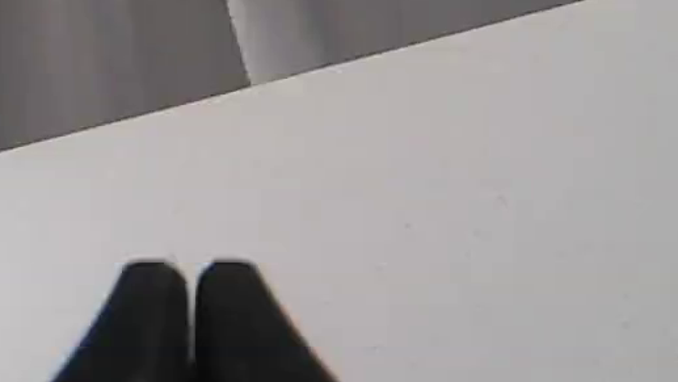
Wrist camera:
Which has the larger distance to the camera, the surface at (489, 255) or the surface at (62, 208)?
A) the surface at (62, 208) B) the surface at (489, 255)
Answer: A) the surface at (62, 208)
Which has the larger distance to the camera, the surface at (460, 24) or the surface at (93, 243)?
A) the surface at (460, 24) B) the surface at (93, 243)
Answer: A) the surface at (460, 24)
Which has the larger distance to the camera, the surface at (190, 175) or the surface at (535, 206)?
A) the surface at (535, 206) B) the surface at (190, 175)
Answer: B) the surface at (190, 175)
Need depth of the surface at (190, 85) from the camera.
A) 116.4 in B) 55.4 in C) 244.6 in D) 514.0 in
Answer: B) 55.4 in
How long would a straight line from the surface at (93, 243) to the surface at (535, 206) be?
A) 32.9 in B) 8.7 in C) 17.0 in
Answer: B) 8.7 in
